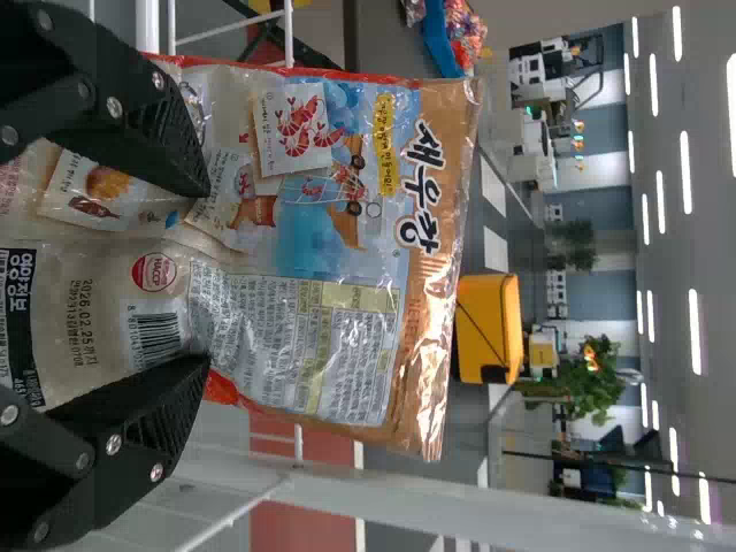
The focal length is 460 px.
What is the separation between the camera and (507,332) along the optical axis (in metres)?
2.971

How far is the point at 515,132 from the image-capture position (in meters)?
6.019

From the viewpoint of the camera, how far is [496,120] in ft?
19.309

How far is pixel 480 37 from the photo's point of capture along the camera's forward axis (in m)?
1.382

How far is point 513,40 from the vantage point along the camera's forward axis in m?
1.952

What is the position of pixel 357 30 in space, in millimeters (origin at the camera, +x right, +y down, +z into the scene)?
(-34, -507, 938)

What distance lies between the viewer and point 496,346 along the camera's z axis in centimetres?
299.9

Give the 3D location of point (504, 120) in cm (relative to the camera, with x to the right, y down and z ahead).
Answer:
(172.2, -202.0, 593.8)

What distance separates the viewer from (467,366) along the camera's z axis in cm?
311.6

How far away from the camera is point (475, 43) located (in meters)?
1.374

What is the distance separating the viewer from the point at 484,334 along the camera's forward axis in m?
3.035

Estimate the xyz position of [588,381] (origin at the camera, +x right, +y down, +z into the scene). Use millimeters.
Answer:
(3321, 1672, 6965)
